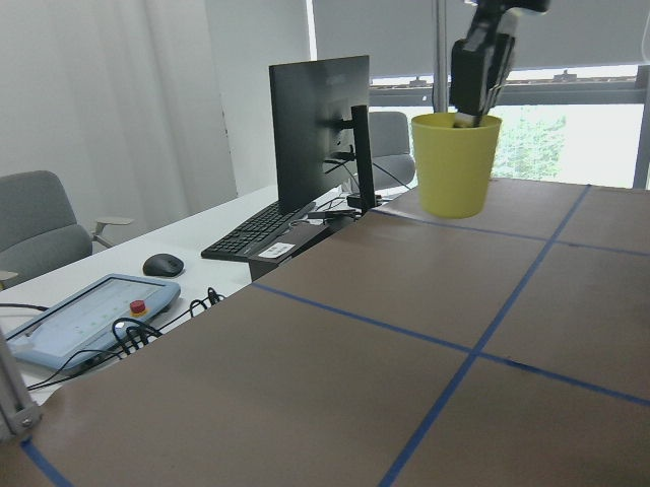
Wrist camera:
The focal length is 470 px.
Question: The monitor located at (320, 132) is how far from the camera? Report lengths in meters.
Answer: 1.128 m

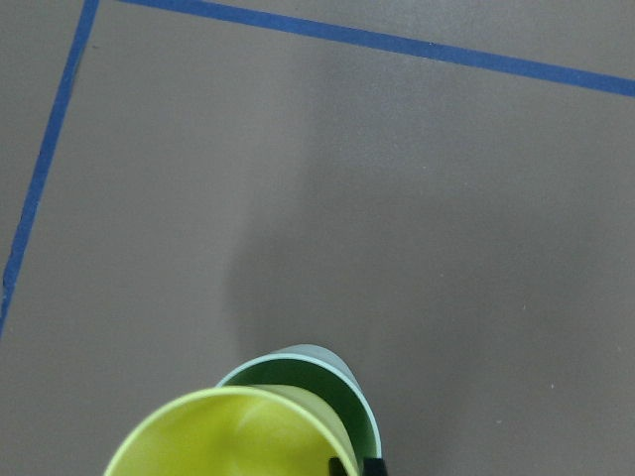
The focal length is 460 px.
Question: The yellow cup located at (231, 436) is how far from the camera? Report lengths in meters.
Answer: 0.198 m

